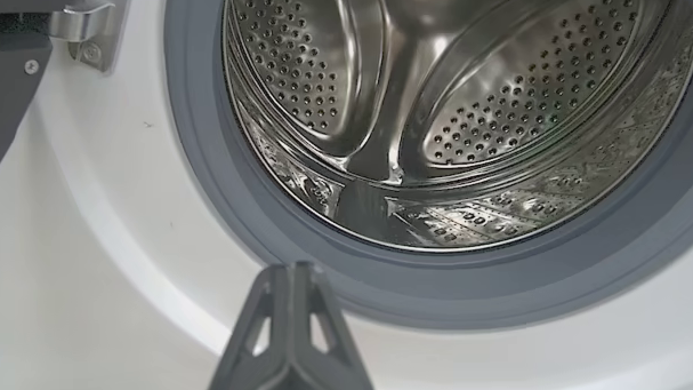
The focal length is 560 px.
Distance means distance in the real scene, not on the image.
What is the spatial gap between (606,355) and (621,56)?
0.44 metres

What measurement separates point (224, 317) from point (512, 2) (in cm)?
49.5

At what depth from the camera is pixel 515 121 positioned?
75.6 centimetres

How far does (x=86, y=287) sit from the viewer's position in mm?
402

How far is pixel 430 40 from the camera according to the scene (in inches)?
27.70

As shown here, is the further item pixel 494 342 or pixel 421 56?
pixel 421 56

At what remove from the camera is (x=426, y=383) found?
435 mm

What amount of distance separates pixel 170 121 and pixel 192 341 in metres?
0.17

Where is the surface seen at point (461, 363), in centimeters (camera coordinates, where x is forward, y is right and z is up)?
(42.2, 8.6, -12.7)

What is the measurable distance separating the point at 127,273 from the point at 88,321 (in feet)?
0.22

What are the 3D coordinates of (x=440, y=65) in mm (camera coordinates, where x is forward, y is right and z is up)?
(720, 112, 156)

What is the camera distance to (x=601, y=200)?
0.42 meters

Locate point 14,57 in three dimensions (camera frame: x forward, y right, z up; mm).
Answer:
(268, -162, 67)

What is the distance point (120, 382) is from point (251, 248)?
0.18m

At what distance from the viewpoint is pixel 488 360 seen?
42.0 centimetres

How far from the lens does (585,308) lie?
39.1cm

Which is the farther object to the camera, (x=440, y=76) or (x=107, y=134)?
(x=440, y=76)

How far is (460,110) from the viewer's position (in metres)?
0.75

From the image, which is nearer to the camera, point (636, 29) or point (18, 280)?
point (18, 280)

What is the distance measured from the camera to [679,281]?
371 mm

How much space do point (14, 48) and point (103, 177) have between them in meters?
0.12
